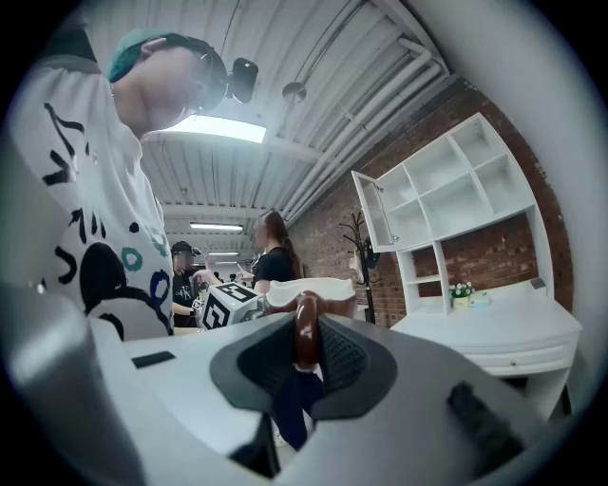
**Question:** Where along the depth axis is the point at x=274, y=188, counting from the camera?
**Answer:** ~277.7 centimeters.

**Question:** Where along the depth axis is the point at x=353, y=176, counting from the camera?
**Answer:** ~103.6 centimeters.

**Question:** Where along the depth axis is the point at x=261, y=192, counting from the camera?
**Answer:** ~284.1 centimeters.

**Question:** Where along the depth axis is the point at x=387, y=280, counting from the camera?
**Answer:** ~140.1 centimeters.

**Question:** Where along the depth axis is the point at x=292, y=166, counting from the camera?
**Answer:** ~224.9 centimeters.

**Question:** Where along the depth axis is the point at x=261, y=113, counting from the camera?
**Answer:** ~125.8 centimeters.

